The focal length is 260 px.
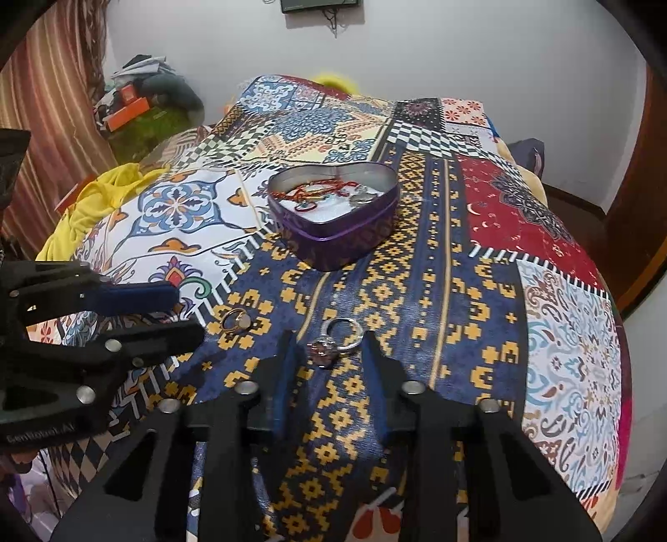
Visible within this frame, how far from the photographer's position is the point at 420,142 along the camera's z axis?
28.5 cm

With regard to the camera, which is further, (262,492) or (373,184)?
(373,184)

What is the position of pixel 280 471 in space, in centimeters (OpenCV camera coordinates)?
(-1.9, 8.3, 8.5)

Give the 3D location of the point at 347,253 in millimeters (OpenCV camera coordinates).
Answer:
(14, -13, 156)

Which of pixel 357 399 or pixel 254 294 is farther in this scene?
pixel 254 294

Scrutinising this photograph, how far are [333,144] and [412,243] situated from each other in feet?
0.600

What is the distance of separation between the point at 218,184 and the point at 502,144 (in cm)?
64.5

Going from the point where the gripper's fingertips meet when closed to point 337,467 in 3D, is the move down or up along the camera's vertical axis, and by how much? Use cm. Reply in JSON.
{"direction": "down", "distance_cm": 4.5}

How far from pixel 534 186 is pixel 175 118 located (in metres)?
1.896

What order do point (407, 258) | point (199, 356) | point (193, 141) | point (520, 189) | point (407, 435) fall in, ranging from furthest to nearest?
point (193, 141) → point (520, 189) → point (407, 258) → point (199, 356) → point (407, 435)

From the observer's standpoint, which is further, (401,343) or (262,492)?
(401,343)

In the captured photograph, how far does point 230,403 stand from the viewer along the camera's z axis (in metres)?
0.069

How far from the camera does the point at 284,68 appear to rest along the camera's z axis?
3.585ft

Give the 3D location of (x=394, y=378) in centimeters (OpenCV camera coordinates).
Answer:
(2.5, 3.7, 8.4)

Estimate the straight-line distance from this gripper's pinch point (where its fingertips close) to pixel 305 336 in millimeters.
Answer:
14

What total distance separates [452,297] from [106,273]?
0.802 ft

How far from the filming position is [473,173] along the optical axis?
0.223 metres

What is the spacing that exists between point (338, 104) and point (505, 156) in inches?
16.46

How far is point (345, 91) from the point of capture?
1.154 m

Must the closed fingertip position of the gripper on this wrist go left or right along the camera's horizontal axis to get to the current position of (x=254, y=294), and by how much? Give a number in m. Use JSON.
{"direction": "left", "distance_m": 0.046}

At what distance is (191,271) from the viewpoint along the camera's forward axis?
16.5 centimetres

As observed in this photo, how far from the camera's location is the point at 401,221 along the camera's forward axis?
19.3 cm

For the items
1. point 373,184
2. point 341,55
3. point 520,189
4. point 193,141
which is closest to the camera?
point 373,184

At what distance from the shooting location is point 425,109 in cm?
55.5

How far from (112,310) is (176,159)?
3.257 ft

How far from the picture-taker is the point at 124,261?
15.3 centimetres

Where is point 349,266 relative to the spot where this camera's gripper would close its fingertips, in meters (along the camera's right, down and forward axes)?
(0.014, -0.042, 0.031)
